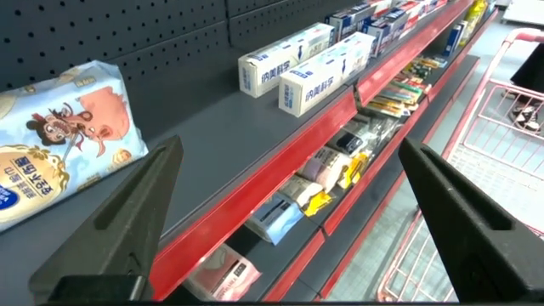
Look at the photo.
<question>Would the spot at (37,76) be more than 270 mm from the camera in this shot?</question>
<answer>Yes</answer>
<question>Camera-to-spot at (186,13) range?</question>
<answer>Around 517 mm</answer>
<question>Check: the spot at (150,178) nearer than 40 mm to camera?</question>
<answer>No</answer>
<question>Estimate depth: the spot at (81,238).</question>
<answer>Around 75 mm</answer>
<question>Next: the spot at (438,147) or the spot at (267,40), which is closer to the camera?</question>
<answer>The spot at (267,40)</answer>
